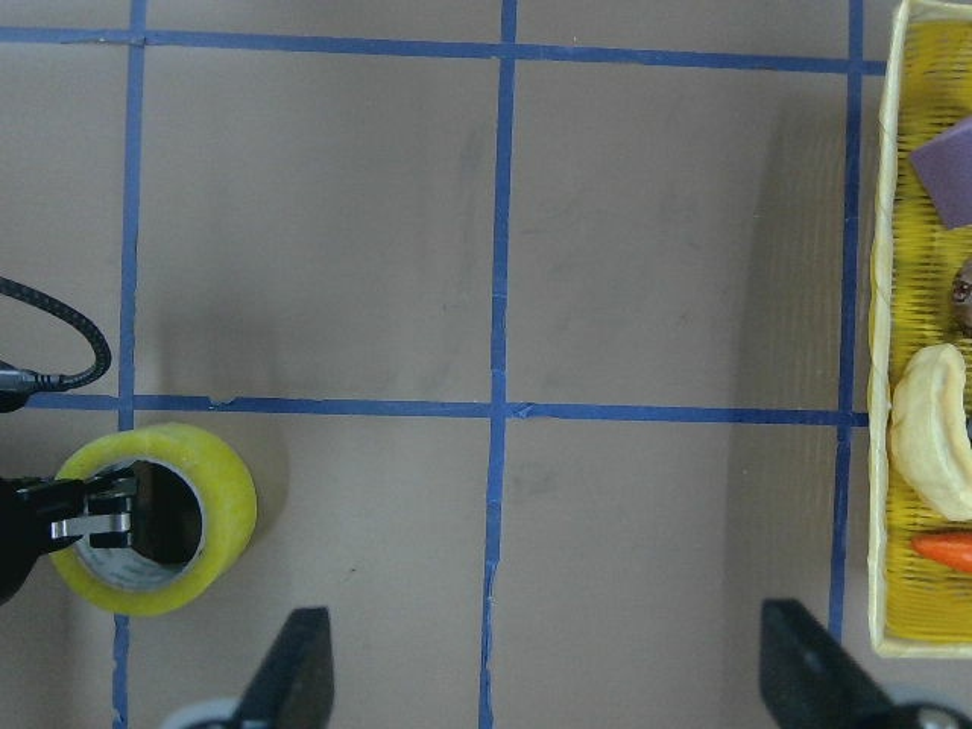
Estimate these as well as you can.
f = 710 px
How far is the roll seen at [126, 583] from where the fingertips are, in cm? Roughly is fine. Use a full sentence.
The roll seen at [126, 583] sits 36 centimetres from the gripper's fingertips.
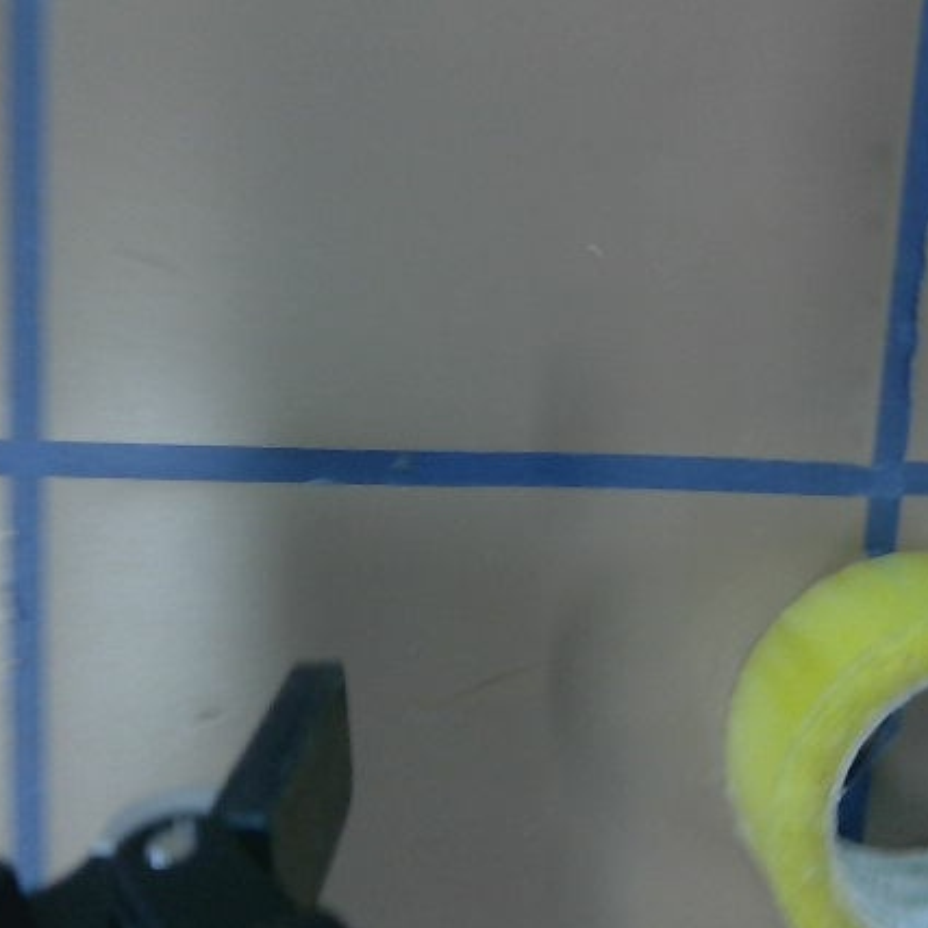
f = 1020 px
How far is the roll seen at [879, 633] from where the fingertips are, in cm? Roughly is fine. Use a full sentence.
The roll seen at [879, 633] sits 12 centimetres from the gripper's fingertips.
